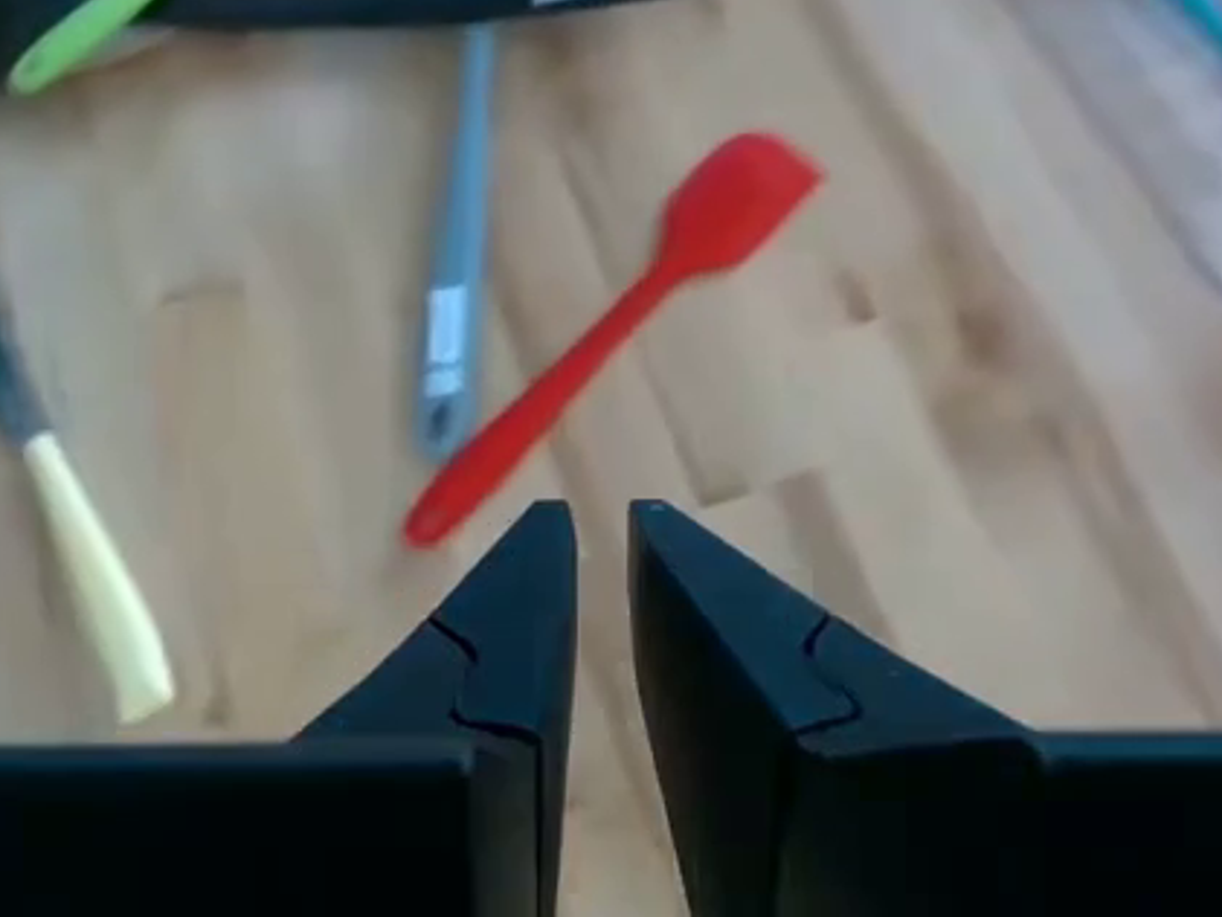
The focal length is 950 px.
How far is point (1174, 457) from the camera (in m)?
0.33
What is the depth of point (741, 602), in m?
0.08
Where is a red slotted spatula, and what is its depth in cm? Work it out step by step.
Position in the image: (738, 195)
Edges: (405, 530), (789, 146)
Span in pixels = sqrt((789 - 405)^2 + (530 - 146)^2) = 543 px
True span: about 20.7 cm
Distance = focal length * true span / span in pixels = 950 * 20.7 / 543 = 36.2 cm
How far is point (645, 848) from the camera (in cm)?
30.0
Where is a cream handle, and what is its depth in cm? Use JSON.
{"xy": [117, 616], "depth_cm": 32.3}
